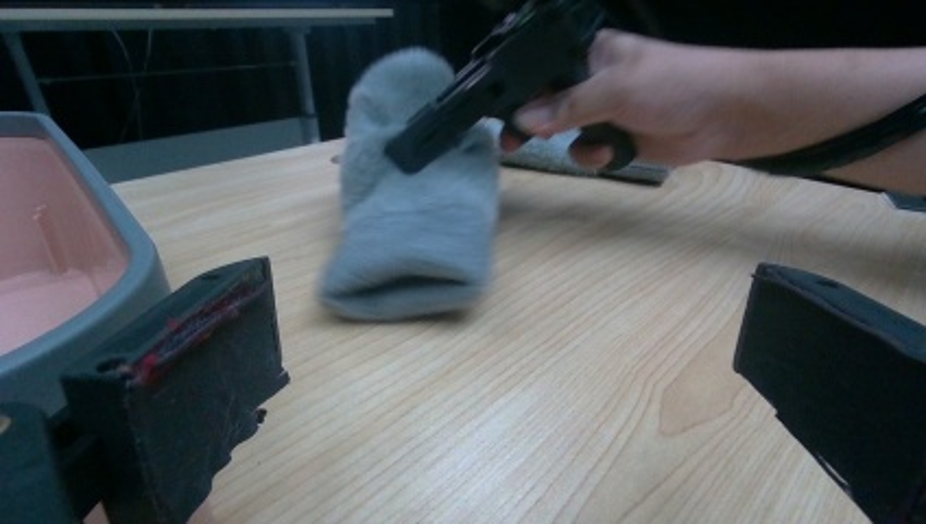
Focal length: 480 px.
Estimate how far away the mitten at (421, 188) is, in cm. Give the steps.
Actual size ≈ 9.7 cm
Edges: (338, 176), (498, 200)
Apparent size = sqrt((498 - 338)^2 + (200 - 176)^2) = 162 px
Depth = focal length * actual size / apparent size = 480 * 9.7 / 162 = 28.7 cm
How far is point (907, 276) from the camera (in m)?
0.27
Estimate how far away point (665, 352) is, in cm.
21.0
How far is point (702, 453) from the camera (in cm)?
16.2
